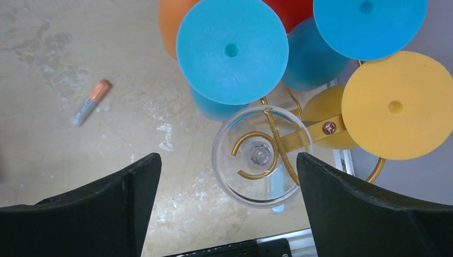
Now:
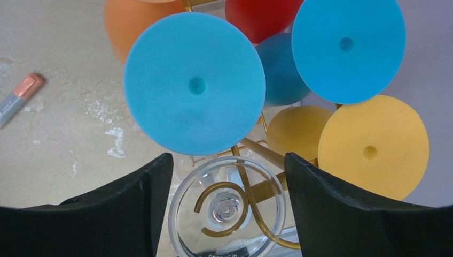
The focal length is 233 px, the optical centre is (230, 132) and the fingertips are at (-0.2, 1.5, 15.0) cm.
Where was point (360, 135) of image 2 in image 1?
[384, 90]
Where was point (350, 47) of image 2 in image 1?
[370, 10]
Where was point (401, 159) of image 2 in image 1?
[429, 112]
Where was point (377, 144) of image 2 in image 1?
[403, 99]
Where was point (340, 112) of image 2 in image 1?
[362, 69]
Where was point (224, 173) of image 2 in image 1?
[255, 125]
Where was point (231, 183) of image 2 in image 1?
[262, 133]
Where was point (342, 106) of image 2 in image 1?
[364, 63]
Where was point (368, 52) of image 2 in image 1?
[389, 12]
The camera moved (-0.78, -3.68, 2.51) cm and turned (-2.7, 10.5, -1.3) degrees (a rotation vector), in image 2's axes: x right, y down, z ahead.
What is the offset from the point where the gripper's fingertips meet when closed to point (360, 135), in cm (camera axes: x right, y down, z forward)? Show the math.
In image 1: (384, 90)
Lens distortion: small
With the camera's turn undone = (384, 90) rotated by (2.7, -10.5, 1.3) degrees = (331, 86)
Parallax in y = 86 - 135 = -49 px
Pixels from centre = 86 - 132 = -46 px
Depth = (focal length · move down - pixels from centre · move ahead) / parallax = (233 · (-3.68) - (-46) · 2.51) / (-49) = (-857.44 - (-115.46)) / (-49) = -741.98 / (-49) = 15.1 cm
Right of the camera = (x - centre x) · depth / focal length = (360 - 230) · 15.1 / 233 = 8.4 cm
Down from the camera = (y - centre y) · depth / focal length = (135 - 132) · 15.1 / 233 = 0.2 cm
Offset = (right, down, depth) - fingertips = (8.4, 0.2, 15.1) - (-0.2, 1.5, 15.0) = (8.6, -1.3, 0.1) cm
Between the fingers? no
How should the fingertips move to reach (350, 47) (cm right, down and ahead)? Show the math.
In image 1: (370, 10)
Lens distortion: small
With the camera's turn undone = (370, 10) rotated by (2.7, -10.5, 1.3) degrees = (322, 10)
Parallax in y = 10 - 47 = -37 px
Pixels from centre = 10 - 132 = -122 px
Depth = (focal length · move down - pixels from centre · move ahead) / parallax = (233 · (-3.68) - (-122) · 2.51) / (-37) = (-857.44 - (-306.22)) / (-37) = -551.22 / (-37) = 14.9 cm
Right of the camera = (x - centre x) · depth / focal length = (350 - 230) · 14.9 / 233 = 7.7 cm
Down from the camera = (y - centre y) · depth / focal length = (47 - 132) · 14.9 / 233 = -5.4 cm
Offset = (right, down, depth) - fingertips = (7.7, -5.4, 14.9) - (-0.2, 1.5, 15.0) = (7.9, -6.9, -0.1) cm
Between the fingers? no
